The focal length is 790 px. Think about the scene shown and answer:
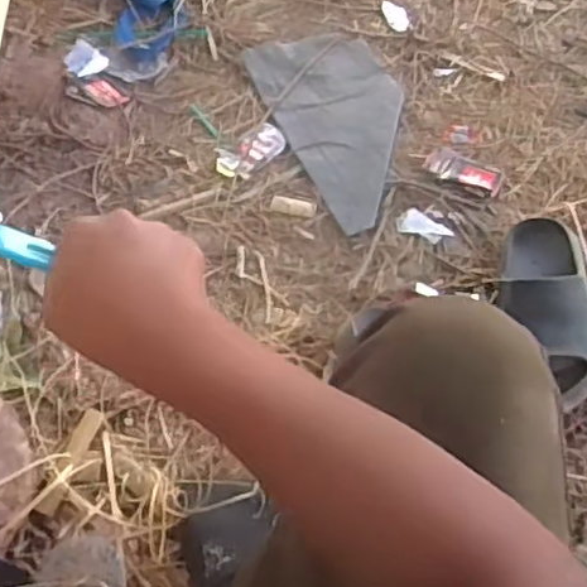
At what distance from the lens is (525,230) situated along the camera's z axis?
102.8 centimetres

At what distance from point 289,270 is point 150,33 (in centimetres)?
50.3

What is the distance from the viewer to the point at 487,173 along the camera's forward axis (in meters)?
1.091

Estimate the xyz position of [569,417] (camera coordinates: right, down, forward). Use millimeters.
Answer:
(309, 136, 895)

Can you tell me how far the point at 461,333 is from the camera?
438mm

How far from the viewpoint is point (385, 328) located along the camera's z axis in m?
0.468

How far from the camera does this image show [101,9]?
126.9 cm

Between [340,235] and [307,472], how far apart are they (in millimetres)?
679

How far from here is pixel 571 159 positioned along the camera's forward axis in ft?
3.609

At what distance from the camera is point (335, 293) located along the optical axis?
3.252 ft

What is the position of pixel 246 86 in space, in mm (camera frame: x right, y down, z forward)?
(-72, -320, 1198)

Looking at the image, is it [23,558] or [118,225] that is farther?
[23,558]

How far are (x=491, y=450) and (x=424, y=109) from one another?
0.836 metres

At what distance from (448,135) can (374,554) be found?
874 mm

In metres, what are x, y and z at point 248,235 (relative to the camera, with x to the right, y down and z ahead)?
(-0.060, -0.079, 1.049)

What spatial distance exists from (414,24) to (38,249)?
3.123 feet

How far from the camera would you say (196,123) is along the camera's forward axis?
1.153 meters

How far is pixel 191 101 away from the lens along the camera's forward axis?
1176mm

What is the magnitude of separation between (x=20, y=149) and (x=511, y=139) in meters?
0.702
